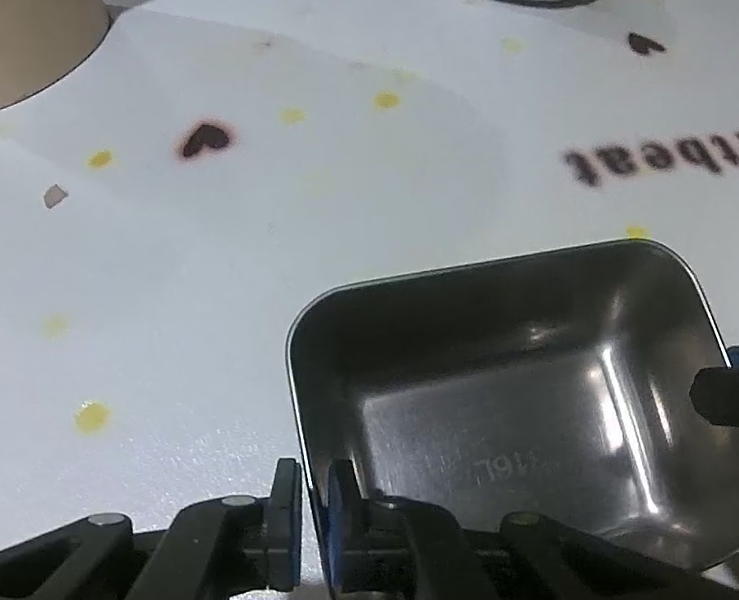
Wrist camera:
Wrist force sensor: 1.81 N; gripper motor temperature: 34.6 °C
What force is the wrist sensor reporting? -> The wrist sensor is reporting a force of 1.81 N.
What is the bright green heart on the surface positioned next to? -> There is no bright green heart in view; the hearts printed on the surface are dark.
What's the depth of the spot at <690, 91> in this frame? -> 12.9in
Based on this photo, what's the distance between the white table @ <149, 269> and the spot at <472, 256>? -> 5.8in
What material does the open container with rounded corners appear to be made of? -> Shiny metal, apparently steel
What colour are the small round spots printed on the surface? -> The small round spots are yellow.
